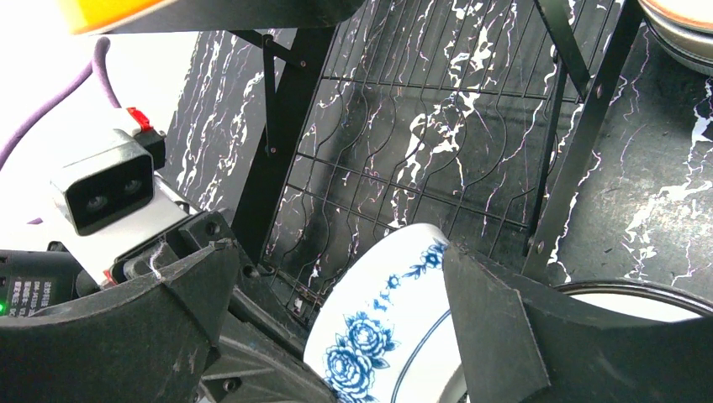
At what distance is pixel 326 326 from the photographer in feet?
0.557

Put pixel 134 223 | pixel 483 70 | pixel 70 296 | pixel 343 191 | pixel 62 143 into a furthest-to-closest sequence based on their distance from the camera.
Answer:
pixel 343 191 → pixel 483 70 → pixel 70 296 → pixel 134 223 → pixel 62 143

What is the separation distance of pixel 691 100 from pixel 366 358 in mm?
247

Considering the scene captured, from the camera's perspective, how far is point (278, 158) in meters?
0.442

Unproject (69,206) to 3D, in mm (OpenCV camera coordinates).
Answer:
(-130, 1, 163)

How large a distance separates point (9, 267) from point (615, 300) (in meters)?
0.359

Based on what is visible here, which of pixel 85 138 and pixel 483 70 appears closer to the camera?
pixel 85 138

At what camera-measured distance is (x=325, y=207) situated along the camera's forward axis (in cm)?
40.6

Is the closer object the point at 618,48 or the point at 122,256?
the point at 122,256

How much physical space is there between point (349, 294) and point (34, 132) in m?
0.687

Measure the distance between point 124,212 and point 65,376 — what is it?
0.499 ft

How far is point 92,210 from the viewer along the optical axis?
0.572 feet

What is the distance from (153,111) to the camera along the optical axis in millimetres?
697

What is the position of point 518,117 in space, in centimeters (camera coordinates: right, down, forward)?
(12.7, -6.9, 28.6)

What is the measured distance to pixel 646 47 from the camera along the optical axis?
23.9 centimetres

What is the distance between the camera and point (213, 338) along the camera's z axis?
12.4cm

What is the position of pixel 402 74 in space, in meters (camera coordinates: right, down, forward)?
(0.046, -0.132, 0.367)

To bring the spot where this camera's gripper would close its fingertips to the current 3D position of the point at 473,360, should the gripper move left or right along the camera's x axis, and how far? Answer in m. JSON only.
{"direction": "right", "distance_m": 0.044}

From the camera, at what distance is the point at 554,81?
10.70 inches

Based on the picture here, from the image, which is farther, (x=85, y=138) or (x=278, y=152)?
(x=278, y=152)

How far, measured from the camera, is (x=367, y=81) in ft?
1.301

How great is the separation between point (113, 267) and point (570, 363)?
0.194 m

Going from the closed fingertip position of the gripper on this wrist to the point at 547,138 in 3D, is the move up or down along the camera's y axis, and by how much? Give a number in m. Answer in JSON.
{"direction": "up", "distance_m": 0.067}

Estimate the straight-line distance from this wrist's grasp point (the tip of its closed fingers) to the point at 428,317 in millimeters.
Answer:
52

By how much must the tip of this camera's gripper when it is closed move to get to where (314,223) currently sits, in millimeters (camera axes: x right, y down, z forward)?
(-41, 3, 264)

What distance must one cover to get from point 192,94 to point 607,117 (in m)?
0.659

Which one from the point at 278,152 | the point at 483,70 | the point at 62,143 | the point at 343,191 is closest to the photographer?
the point at 62,143
